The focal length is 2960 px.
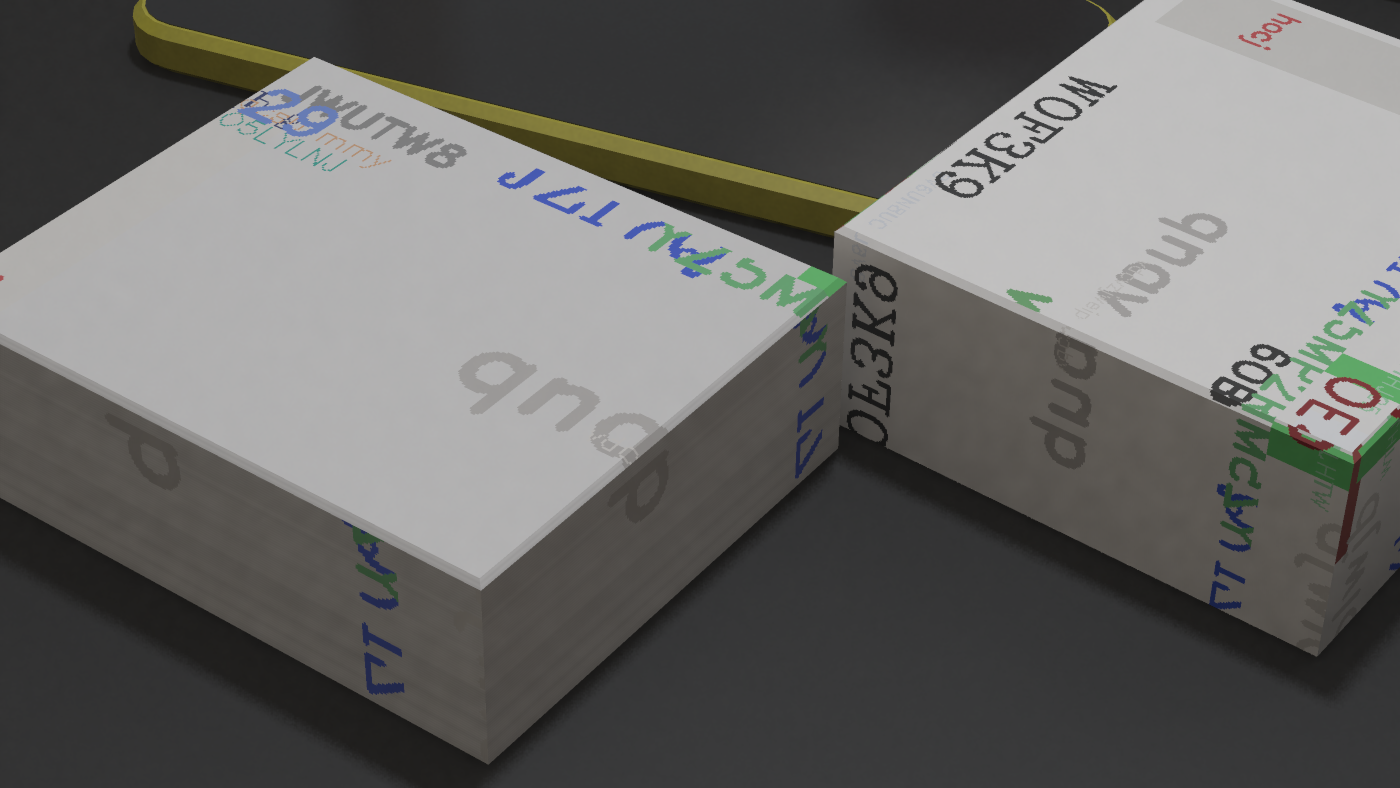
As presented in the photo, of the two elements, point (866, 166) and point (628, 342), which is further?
point (866, 166)

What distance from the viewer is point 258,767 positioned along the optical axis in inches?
13.18

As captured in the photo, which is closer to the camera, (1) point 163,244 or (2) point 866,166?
(1) point 163,244

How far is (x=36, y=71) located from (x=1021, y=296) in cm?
17.3

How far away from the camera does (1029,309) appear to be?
354 millimetres

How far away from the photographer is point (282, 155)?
1.258ft

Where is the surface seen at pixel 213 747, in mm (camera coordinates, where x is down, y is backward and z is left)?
(40, -337, 55)

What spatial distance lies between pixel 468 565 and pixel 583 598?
22 millimetres

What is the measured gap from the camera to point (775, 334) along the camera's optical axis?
0.355 meters

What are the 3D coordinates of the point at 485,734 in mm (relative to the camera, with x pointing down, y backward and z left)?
(38, -332, 24)

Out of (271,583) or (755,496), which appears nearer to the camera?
(271,583)

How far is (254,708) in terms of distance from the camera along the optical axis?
342 mm

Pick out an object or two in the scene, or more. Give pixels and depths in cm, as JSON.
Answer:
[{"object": "box", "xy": [408, 395], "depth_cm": 34.4}]

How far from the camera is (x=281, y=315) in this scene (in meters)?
0.356

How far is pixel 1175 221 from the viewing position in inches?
14.51

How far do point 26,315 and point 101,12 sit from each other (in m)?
0.122

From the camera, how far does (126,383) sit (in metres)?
0.345

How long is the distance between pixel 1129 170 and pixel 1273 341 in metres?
0.038
